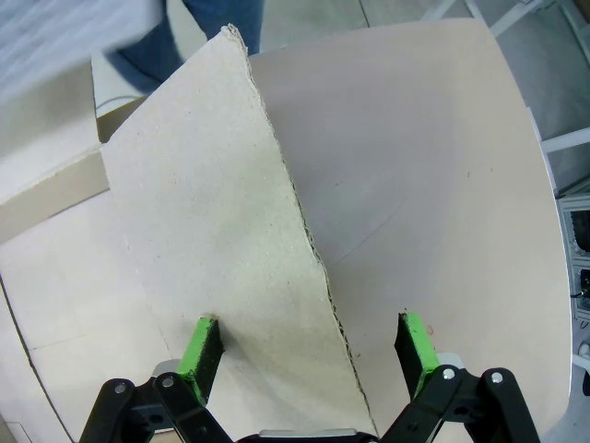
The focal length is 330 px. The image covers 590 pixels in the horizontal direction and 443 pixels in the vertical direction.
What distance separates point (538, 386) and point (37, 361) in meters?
0.62

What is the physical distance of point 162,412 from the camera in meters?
0.09

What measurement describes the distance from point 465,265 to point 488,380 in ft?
0.82

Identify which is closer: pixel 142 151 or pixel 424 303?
pixel 142 151

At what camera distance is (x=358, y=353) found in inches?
11.86

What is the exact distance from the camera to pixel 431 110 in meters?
0.31

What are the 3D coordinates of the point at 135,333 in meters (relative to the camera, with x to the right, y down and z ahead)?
(-0.153, 0.098, 0.281)

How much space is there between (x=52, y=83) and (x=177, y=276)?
19.2cm

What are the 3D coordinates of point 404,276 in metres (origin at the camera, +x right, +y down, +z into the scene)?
(0.104, 0.044, 0.306)

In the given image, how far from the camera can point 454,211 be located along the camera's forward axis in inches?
12.22

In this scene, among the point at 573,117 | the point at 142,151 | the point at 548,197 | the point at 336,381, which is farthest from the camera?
the point at 573,117

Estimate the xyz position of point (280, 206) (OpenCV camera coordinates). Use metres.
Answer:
(-0.005, -0.008, 0.116)

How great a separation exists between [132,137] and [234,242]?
3.20 inches

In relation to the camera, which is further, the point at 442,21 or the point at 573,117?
the point at 573,117

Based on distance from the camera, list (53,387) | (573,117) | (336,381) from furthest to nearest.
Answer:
(573,117) > (53,387) > (336,381)

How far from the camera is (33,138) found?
7.32 inches

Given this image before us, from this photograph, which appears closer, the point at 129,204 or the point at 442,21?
the point at 129,204

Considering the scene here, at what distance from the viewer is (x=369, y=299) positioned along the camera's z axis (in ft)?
0.99

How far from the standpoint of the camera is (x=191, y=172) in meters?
0.13

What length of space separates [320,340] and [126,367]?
0.26m

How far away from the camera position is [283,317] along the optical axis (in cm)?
12.6

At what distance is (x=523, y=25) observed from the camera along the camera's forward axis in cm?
127.2

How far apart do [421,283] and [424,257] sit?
0.086 ft
